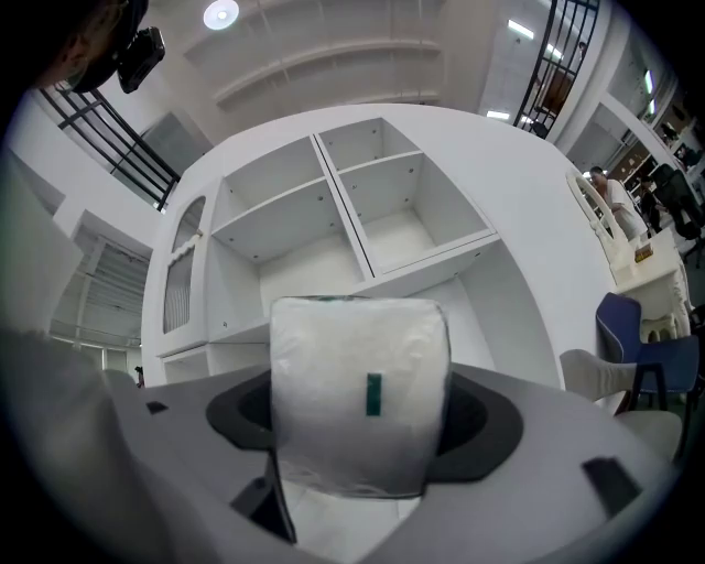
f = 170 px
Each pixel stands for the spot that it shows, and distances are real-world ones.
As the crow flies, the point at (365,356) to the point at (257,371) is 54 mm.
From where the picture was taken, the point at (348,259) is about 588 mm away.
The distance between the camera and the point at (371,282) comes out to 293 mm.
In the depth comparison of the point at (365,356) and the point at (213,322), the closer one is the point at (365,356).
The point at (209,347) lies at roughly 297 mm from the camera.
